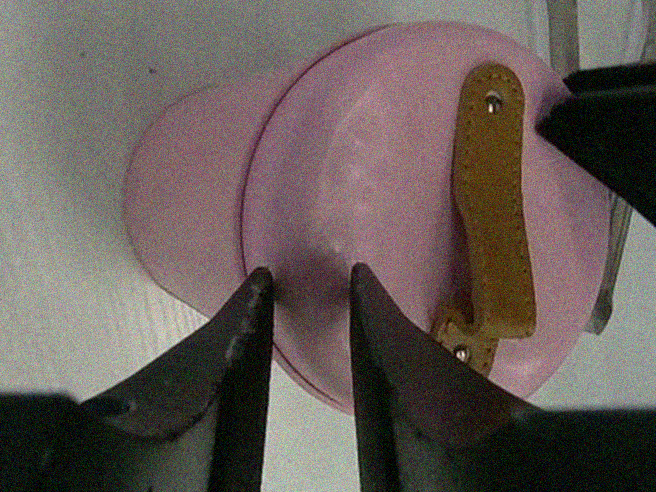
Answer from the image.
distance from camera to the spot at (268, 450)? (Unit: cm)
33.0 centimeters

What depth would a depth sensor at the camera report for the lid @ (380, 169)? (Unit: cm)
15.6 centimeters

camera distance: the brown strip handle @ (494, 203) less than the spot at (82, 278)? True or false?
true

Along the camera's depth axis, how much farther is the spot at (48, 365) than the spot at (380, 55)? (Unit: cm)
11.8 centimeters

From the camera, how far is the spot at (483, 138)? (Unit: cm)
16.4 centimeters

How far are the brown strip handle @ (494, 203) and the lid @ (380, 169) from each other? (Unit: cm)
3.0 centimeters

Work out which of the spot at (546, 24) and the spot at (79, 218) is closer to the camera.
the spot at (79, 218)

